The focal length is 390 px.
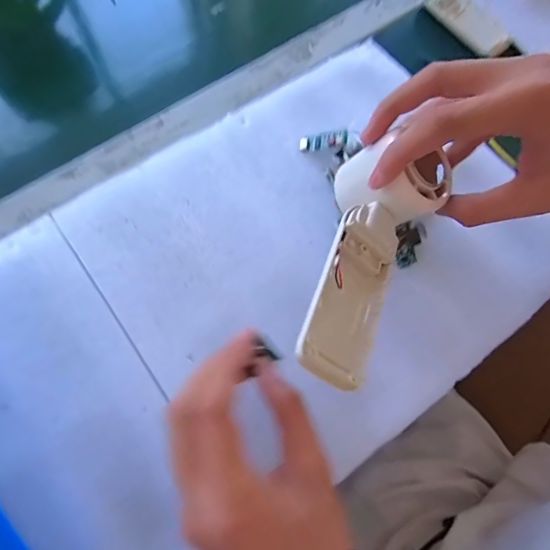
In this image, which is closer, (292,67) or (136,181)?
(136,181)

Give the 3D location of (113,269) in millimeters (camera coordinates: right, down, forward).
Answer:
(-116, -4, 280)

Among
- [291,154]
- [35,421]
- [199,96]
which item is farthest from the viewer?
[199,96]

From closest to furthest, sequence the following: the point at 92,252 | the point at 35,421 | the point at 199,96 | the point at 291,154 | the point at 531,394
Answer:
1. the point at 35,421
2. the point at 92,252
3. the point at 291,154
4. the point at 199,96
5. the point at 531,394

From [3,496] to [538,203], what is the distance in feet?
1.155

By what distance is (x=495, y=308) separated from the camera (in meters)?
0.281

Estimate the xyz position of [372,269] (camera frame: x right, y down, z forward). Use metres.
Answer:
(0.059, -0.003, 0.235)

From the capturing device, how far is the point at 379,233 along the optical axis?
0.755 feet

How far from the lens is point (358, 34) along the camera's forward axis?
0.409 meters

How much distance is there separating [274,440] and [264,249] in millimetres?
140

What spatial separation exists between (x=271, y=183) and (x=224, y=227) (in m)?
0.053

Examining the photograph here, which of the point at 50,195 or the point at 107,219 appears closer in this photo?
the point at 107,219

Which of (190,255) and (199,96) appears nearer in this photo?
(190,255)

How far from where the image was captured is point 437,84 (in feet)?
0.692

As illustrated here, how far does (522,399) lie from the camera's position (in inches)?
17.86

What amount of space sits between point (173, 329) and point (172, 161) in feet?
0.448

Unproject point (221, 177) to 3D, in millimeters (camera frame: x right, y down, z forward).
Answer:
(-42, -77, 310)

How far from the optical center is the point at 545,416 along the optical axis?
1.441 feet

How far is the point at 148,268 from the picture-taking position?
28.2 cm

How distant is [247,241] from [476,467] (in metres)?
0.314

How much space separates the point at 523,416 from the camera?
17.71 inches

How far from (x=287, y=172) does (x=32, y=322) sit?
0.714 feet

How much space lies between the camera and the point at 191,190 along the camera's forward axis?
0.997 ft
